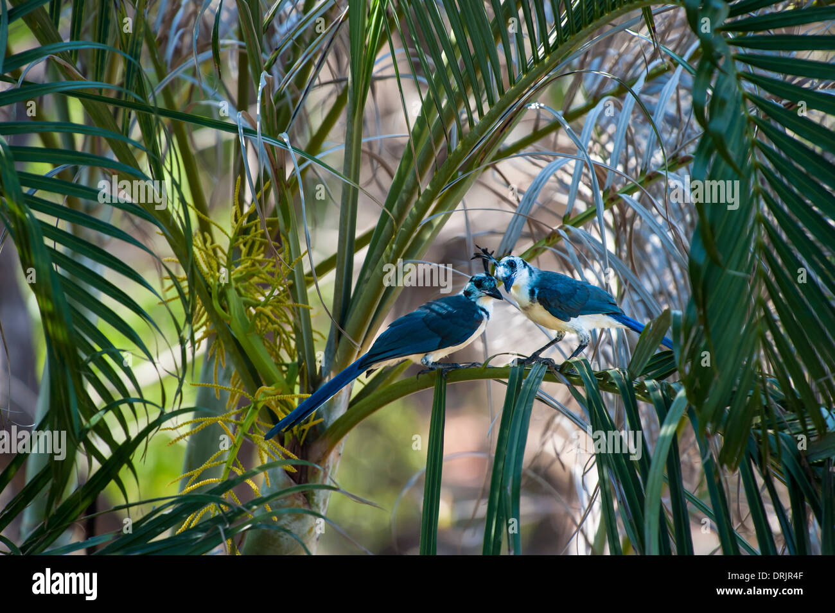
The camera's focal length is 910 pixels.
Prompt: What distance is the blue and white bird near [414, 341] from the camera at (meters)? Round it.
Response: 1.38 meters or so.

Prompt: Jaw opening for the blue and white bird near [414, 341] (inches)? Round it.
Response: I'd estimate 4 inches.

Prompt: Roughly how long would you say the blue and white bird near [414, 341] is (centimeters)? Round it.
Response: I'd guess 43 centimeters.

